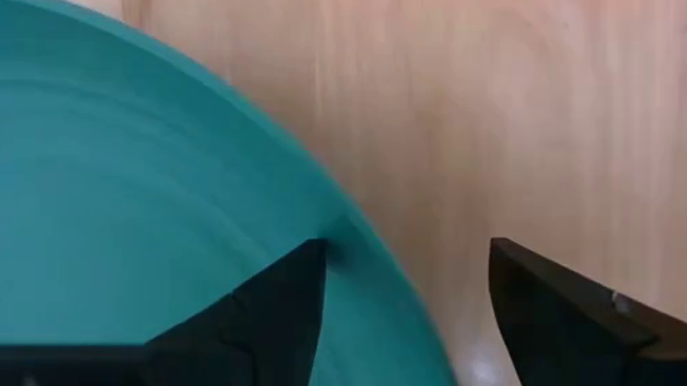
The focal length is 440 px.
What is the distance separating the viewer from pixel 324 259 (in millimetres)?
102

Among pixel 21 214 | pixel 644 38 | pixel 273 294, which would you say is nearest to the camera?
pixel 273 294

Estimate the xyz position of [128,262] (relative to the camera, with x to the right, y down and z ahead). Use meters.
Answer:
(-0.063, 0.020, 0.132)

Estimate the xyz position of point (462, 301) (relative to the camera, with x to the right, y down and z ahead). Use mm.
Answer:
(33, 30, 120)

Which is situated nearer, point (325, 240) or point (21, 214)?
point (325, 240)

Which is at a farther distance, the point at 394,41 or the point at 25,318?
the point at 25,318

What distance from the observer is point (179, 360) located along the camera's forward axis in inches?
1.61

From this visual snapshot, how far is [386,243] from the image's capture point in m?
0.121

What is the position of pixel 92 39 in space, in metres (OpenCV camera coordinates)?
(-0.067, -0.041, 0.119)

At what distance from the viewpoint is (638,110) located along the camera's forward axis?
107 millimetres

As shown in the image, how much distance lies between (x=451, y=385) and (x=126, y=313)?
0.319 feet

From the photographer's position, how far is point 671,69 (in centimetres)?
10.4

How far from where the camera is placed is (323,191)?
11.8cm

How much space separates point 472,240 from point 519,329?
3.3 centimetres

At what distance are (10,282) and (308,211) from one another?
9.8cm

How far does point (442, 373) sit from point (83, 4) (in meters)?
0.145

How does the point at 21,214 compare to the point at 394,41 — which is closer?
the point at 394,41

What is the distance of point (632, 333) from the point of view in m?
0.060

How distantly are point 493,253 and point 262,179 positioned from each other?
2.47 inches

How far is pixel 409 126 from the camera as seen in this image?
0.382ft

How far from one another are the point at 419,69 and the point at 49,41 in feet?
0.331

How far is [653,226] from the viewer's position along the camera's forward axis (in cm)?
10.9

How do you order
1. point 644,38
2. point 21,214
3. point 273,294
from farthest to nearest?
point 21,214, point 644,38, point 273,294
